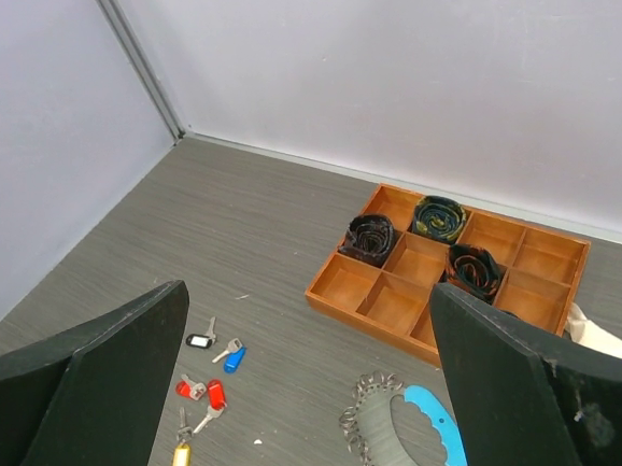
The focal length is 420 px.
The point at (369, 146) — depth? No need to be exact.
82cm.

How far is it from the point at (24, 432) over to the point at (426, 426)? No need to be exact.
56cm.

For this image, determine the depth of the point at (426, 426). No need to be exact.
55cm.

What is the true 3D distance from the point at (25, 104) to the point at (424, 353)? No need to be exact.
84cm.

